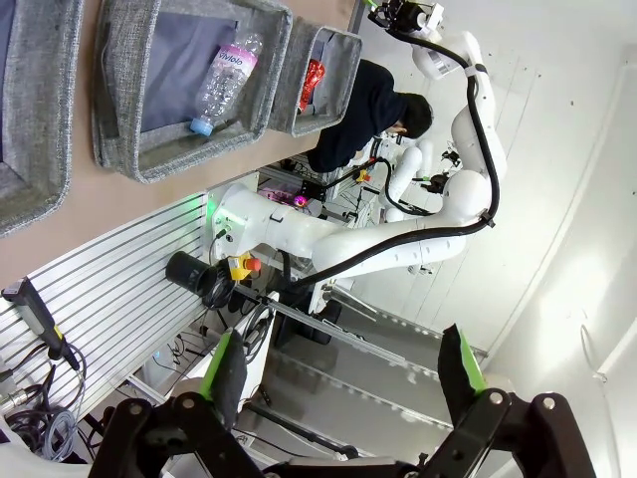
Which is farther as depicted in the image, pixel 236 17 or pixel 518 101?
pixel 518 101

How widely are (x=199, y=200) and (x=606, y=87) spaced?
366.7 cm

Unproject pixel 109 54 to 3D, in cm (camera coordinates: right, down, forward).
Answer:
(-20.3, -18.3, 26.9)

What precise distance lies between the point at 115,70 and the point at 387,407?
3.636 m

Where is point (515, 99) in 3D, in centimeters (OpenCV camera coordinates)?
(182.4, -137.7, 287.9)

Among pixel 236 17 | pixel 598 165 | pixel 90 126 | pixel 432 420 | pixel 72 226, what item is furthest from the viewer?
pixel 432 420

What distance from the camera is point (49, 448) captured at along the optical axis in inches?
18.78

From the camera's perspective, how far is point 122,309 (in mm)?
697

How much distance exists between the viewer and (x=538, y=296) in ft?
10.404

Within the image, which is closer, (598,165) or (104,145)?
(104,145)

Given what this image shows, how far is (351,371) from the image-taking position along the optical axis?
3522 mm

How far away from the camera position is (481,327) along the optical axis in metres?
3.798

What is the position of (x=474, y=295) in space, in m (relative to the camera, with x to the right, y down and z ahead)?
(1.679, 0.555, 3.717)

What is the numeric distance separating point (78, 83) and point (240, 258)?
77.9 cm

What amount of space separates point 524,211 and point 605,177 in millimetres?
945

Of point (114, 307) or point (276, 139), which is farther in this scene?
point (276, 139)

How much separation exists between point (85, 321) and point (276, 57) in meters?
0.597

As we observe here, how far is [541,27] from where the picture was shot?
8.207 ft

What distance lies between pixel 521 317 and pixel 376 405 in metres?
1.827

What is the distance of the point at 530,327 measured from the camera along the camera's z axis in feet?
10.194

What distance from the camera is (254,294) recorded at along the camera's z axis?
3.791 ft

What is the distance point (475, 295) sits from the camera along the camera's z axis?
12.195ft

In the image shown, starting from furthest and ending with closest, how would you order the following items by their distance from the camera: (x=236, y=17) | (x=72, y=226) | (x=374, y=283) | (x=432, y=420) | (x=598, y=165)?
(x=374, y=283), (x=432, y=420), (x=598, y=165), (x=236, y=17), (x=72, y=226)
